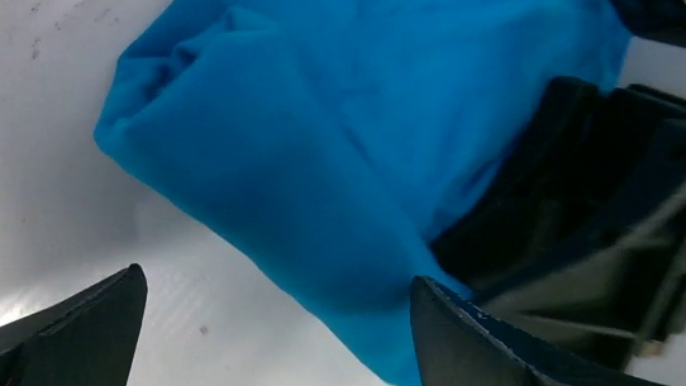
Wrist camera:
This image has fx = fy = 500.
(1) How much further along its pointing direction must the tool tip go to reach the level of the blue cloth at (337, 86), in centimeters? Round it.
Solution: about 7cm
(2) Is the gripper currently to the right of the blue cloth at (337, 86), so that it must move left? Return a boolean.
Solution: false
